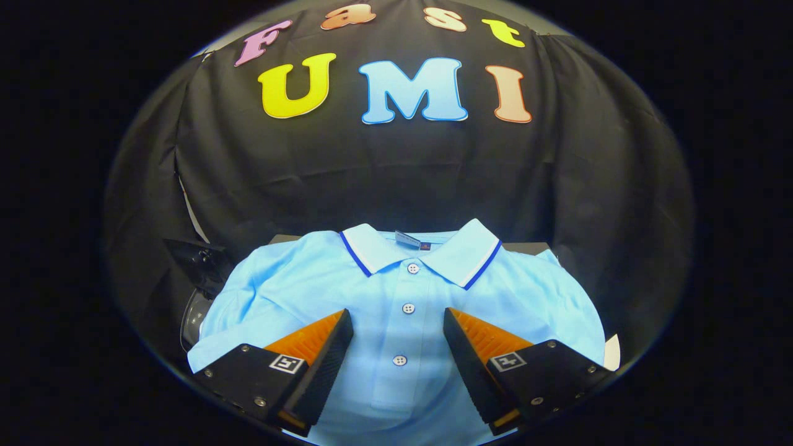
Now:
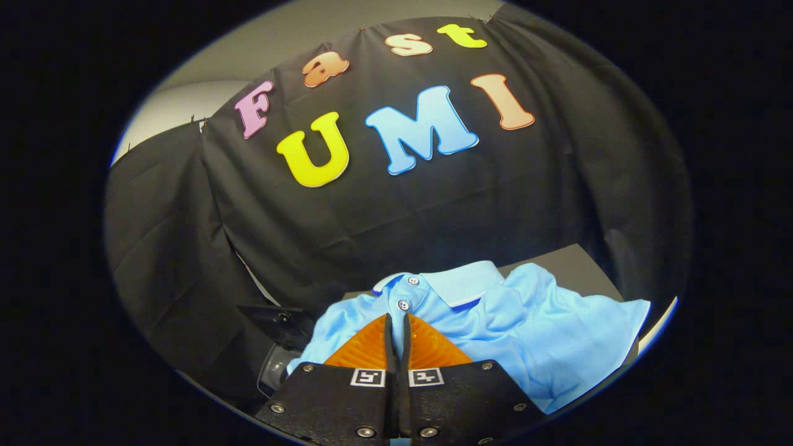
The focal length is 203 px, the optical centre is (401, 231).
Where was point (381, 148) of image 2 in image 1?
[364, 96]
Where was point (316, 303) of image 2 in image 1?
[243, 243]
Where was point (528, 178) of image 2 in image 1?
[500, 168]
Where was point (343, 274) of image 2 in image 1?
[278, 218]
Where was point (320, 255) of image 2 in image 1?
[261, 194]
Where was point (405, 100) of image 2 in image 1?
[411, 60]
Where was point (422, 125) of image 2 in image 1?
[416, 86]
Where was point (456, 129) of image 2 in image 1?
[449, 100]
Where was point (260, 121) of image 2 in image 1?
[258, 52]
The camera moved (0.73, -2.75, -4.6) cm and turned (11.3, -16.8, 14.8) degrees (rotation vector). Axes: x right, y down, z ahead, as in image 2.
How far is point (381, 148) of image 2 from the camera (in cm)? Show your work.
In image 1: (364, 96)
Lens distortion: too large to triangulate
Depth ≈ 70.4 cm
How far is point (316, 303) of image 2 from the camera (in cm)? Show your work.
In image 1: (243, 243)
Lens distortion: too large to triangulate
Depth ≈ 94.3 cm
